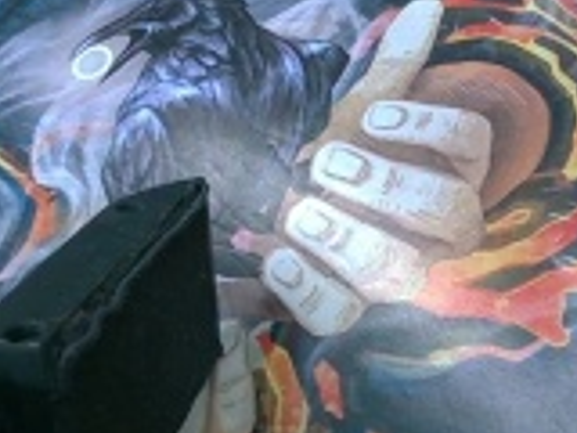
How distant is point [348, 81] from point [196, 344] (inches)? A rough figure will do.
2 inches or so.
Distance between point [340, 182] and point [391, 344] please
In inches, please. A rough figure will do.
Somewhere around 1 inch.
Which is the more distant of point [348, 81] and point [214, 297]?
That would be point [348, 81].
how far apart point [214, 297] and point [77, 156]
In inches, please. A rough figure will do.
Around 2 inches, point to point.
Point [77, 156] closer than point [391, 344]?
no
